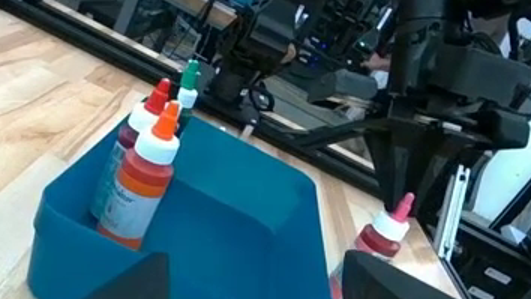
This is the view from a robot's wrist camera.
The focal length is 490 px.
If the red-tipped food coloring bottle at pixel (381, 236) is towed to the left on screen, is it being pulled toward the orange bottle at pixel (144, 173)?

yes

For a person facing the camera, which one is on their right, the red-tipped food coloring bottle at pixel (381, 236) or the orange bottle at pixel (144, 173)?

the orange bottle

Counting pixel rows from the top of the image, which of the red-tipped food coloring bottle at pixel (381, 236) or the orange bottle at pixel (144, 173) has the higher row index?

the red-tipped food coloring bottle

